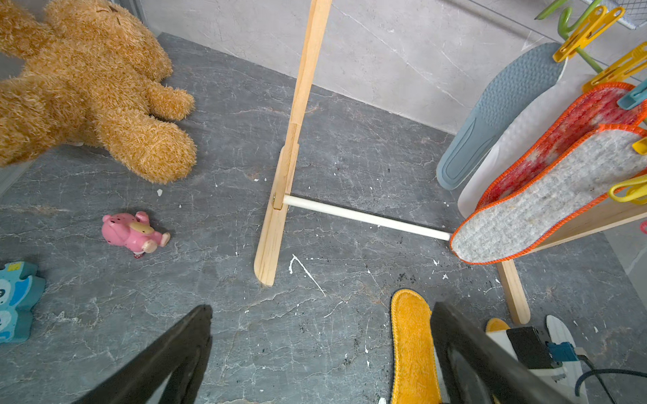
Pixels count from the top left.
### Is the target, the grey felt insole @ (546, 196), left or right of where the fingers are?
right

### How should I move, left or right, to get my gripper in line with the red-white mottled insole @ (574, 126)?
right

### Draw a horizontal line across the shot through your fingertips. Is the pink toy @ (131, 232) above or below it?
above

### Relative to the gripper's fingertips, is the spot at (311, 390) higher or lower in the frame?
lower

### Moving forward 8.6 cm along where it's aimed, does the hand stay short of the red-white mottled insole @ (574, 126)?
yes

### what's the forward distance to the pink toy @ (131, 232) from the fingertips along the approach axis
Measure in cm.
14.4 cm

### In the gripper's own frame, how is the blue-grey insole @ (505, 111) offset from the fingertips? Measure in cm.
27.2 cm to the right; 3.8 cm up; 28.9 cm forward

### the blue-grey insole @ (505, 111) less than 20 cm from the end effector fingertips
no

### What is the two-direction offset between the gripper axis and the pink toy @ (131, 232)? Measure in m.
0.213 m to the left; 0.062 m down

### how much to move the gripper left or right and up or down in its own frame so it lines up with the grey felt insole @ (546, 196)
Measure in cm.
26.4 cm to the right; 3.5 cm down

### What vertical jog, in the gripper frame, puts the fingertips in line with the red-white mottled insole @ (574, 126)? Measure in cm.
3.6 cm up

